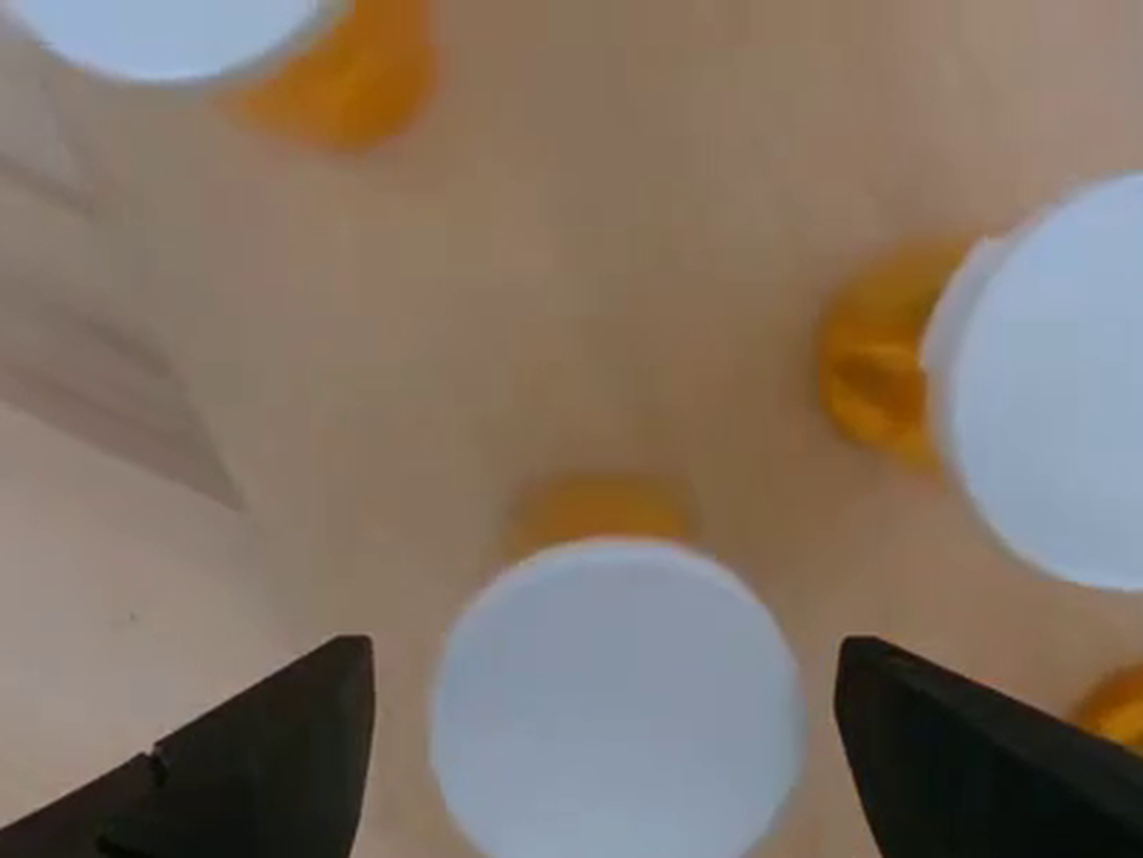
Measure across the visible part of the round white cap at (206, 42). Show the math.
True size ~ 2.7 cm
Edges: (40, 42), (297, 42)
Apparent size = 297 - 40 = 257 px
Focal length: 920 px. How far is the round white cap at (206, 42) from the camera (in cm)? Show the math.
Distance = focal length * true size / apparent size = 920 * 2.7 / 257 = 9.7 cm
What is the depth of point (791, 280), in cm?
16.0
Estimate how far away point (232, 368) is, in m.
0.167
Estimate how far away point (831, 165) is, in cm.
15.6
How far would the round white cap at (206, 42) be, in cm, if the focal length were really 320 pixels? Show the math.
Distance = focal length * true size / apparent size = 320 * 2.7 / 257 = 3.4 cm
